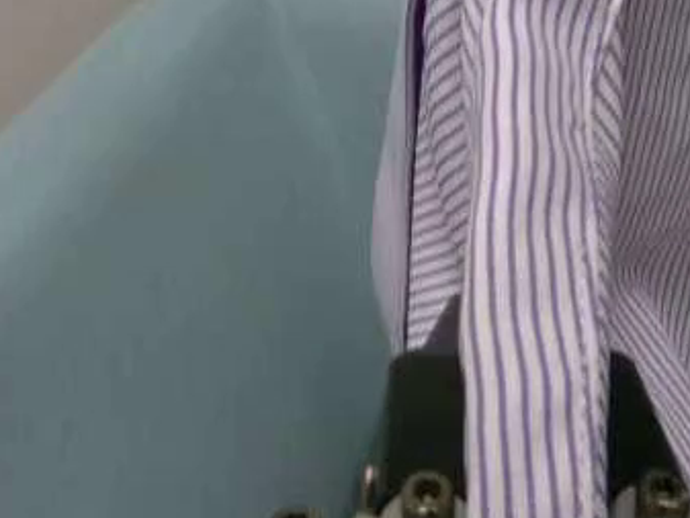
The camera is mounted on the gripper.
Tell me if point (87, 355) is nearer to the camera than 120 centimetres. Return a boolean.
true

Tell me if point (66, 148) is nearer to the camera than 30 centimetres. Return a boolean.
false

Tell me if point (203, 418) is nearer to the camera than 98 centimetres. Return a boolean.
true

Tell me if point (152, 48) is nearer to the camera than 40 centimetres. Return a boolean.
false

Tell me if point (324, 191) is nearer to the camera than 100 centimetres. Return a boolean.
true

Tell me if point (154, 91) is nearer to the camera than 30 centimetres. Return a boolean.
false

